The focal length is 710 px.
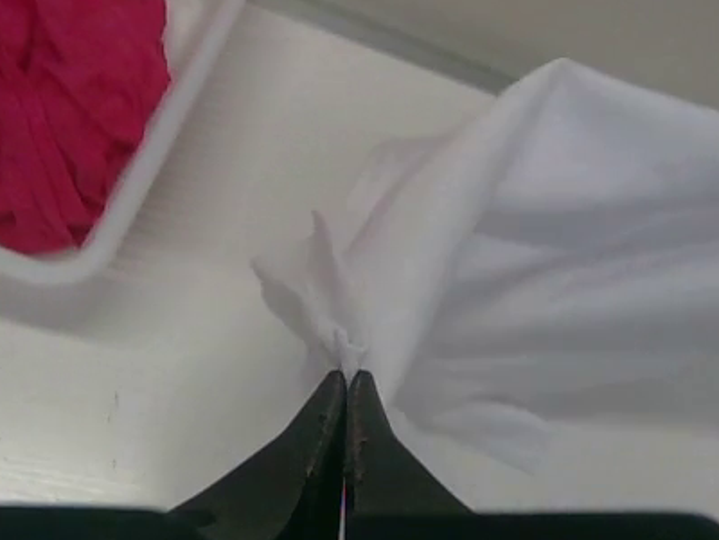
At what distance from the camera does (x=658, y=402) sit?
615mm

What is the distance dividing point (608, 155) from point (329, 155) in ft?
1.37

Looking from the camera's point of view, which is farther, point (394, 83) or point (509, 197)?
point (394, 83)

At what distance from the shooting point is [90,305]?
1.597 feet

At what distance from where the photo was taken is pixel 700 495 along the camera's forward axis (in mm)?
594

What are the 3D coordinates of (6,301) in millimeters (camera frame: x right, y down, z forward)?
(-234, 21, 470)

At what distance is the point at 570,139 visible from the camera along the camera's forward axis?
7.59 inches

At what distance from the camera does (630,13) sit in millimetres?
608

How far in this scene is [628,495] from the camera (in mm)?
571

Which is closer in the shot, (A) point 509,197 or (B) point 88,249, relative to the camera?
(A) point 509,197

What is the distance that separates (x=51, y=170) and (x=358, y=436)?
407 millimetres

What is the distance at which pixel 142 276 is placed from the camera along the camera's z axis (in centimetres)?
50.6

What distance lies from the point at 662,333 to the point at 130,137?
1.234 ft

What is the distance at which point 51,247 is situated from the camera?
1.517 feet

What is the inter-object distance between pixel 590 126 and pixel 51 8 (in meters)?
0.43

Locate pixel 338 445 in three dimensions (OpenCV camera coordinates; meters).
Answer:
(-0.003, 0.026, 0.105)

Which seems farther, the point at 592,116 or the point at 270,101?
the point at 270,101

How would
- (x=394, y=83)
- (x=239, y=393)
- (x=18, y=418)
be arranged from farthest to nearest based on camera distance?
(x=394, y=83), (x=239, y=393), (x=18, y=418)

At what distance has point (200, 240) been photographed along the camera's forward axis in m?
0.53

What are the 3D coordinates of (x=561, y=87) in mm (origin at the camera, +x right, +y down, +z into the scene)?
(54, -49, 190)

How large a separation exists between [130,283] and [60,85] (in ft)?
0.46

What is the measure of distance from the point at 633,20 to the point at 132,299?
1.561ft

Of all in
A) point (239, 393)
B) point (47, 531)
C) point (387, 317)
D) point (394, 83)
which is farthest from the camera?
point (394, 83)
